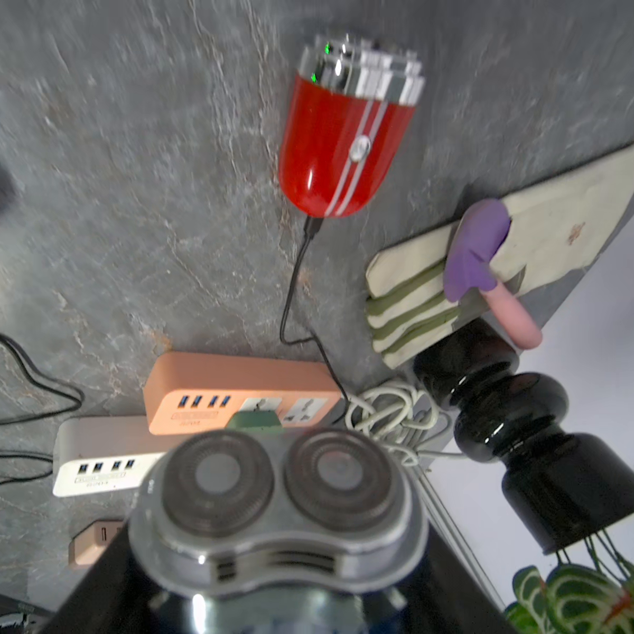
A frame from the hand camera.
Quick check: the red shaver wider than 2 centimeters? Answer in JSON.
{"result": true}

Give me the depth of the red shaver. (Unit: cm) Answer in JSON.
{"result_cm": 15.2}

